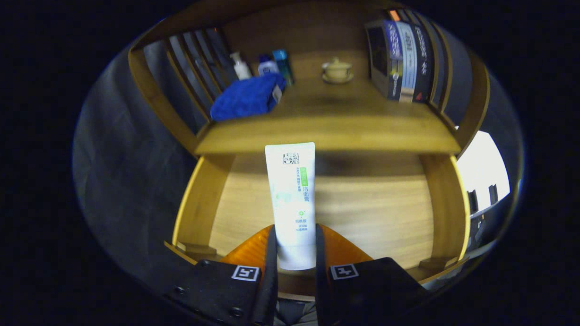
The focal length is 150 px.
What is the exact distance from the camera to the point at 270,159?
0.127 meters

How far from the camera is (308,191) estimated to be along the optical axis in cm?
12.3

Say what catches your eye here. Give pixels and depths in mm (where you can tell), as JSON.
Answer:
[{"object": "folded blue cloth", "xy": [248, 97]}, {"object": "pulled-out wooden drawer", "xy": [377, 212]}, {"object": "saucer", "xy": [337, 81], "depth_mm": 366}]

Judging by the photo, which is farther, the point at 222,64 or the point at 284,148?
the point at 222,64

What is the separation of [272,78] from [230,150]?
284mm

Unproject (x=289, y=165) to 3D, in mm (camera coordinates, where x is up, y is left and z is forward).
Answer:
(-2, 1, 125)

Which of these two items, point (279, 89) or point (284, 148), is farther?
point (279, 89)

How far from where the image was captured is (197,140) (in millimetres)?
333

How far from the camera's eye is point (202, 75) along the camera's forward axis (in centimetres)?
32.6

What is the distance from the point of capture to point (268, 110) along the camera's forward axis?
338 mm

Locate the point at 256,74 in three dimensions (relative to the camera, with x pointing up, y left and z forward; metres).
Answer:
(0.384, 0.128, 0.486)

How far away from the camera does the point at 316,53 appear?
0.349 meters

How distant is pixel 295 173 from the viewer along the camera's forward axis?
0.124 m

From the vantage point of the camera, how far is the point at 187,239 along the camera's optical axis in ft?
0.773

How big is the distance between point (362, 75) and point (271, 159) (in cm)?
47.6

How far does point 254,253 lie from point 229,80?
558 millimetres

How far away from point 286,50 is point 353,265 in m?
0.559

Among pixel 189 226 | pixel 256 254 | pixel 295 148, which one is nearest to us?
pixel 256 254
